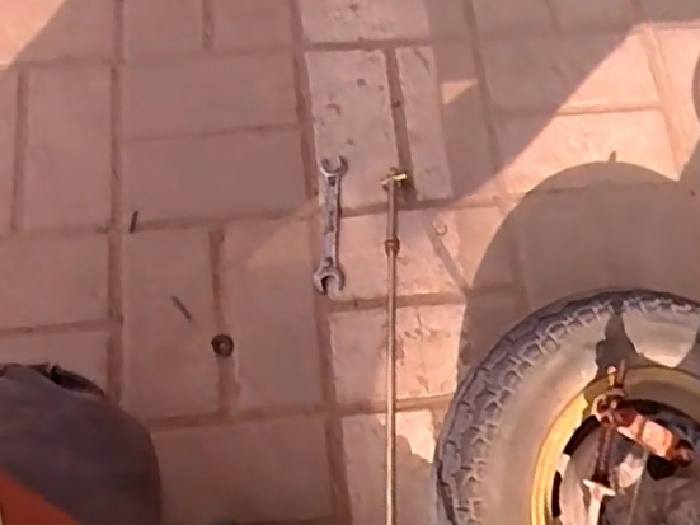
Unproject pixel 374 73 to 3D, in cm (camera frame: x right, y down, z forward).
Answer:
(2.5, -19.4, 75.8)

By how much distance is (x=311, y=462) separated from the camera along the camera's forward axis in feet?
2.216

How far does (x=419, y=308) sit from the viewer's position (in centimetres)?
71.6

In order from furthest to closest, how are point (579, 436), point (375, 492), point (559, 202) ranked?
point (559, 202) > point (375, 492) > point (579, 436)

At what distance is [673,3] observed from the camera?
80.2 centimetres

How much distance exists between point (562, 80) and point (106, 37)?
1.536 feet

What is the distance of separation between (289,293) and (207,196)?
0.124 metres

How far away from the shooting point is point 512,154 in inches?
29.86

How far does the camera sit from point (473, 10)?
777 mm

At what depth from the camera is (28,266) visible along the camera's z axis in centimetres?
69.4

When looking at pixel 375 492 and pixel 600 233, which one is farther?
pixel 600 233

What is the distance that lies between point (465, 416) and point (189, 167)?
35.8cm

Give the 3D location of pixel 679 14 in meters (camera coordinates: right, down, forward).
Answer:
(0.355, -0.267, 0.801)

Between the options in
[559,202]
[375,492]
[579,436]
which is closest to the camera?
[579,436]

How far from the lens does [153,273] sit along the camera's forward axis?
0.699 meters

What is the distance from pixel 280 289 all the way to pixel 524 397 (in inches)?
9.98

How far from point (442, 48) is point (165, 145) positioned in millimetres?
299

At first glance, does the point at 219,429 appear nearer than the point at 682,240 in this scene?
Yes

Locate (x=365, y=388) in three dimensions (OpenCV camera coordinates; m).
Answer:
(0.014, 0.115, 0.690)

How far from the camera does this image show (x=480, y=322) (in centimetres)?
71.3

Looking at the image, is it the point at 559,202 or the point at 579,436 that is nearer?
the point at 579,436

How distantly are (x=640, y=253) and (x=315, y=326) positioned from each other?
335mm

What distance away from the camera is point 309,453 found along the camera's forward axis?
678 mm
